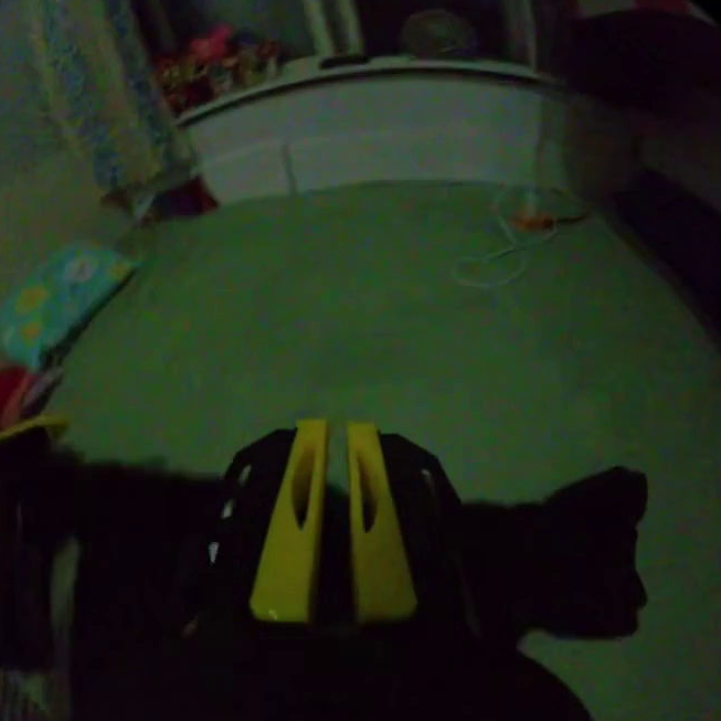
Depth estimate for the point at (x=116, y=271), please. Report lengths in inches. A rough figure will do. Tell me briefly. Answer: That's 37 inches.
Which is further off, the point at (x=534, y=368) or the point at (x=477, y=275)? Tell me briefly. Answer: The point at (x=477, y=275) is further.
Camera distance of the point at (x=82, y=441)? Report lengths in inches. A rough figure will do. Tell me briefly. Answer: Around 18 inches.
Is the point at (x=216, y=322) or the point at (x=587, y=334) the nearer one? Tell me briefly. Answer: The point at (x=587, y=334) sits closer.
Along the viewing direction, how far away is the point at (x=456, y=292)? Report lengths in inches. A rough figure will do. Tell me briefly. Answer: It's 23 inches away.
